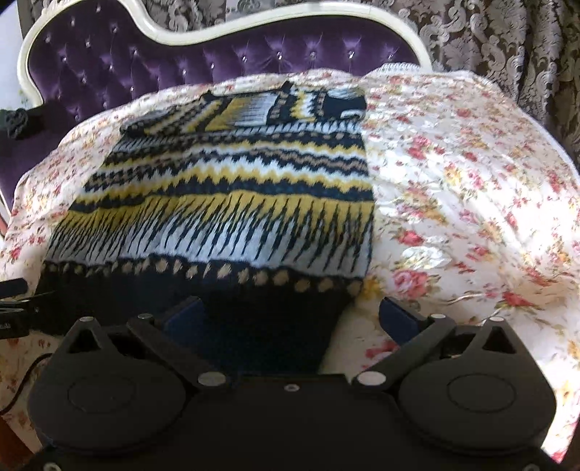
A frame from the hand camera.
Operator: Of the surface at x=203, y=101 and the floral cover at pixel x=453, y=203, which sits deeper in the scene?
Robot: surface at x=203, y=101
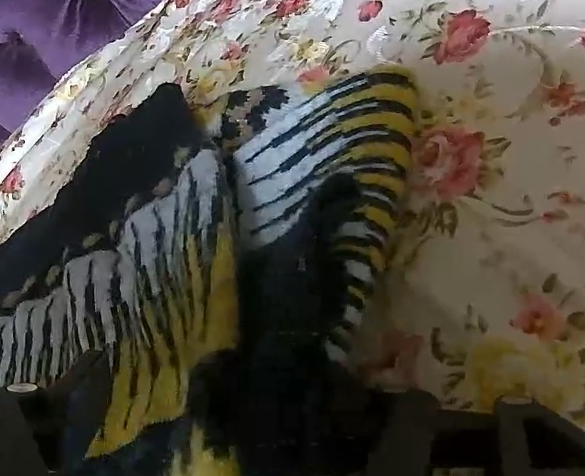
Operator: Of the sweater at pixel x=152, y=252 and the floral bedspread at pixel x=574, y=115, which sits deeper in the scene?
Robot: sweater
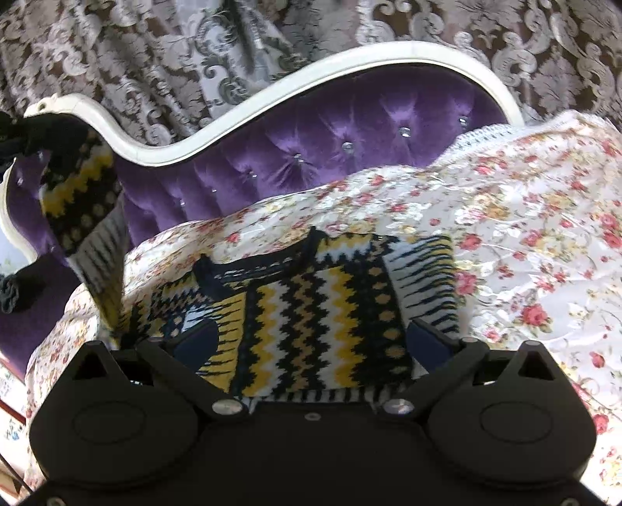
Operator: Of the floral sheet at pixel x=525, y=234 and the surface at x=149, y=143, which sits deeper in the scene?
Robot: surface at x=149, y=143
